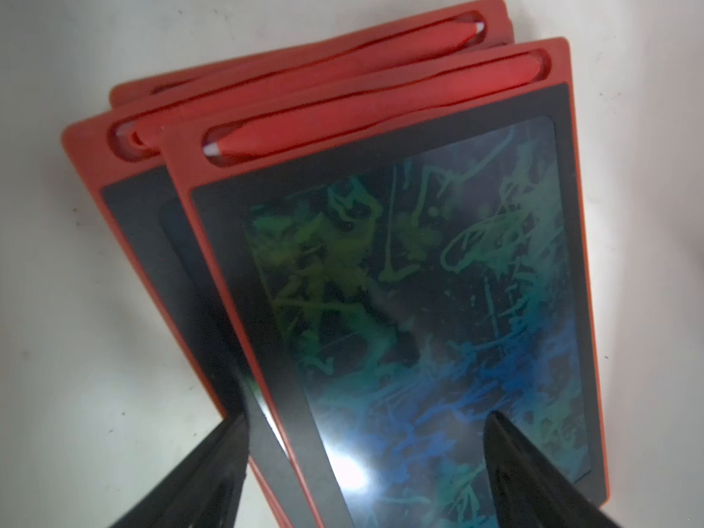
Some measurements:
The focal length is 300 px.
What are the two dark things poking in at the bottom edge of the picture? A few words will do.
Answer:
The gripper's fingers
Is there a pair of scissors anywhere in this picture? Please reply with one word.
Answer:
No
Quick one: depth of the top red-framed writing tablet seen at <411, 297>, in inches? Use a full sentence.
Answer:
From the viewpoint of this photo, the top red-framed writing tablet seen at <411, 297> is 4.2 inches away.
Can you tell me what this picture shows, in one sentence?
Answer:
A stack of red-framed drawing tablets with red styluses lies on a pale surface, the top one covered in green and blue scribbles, with two dark gripper fingers at the bottom edge.
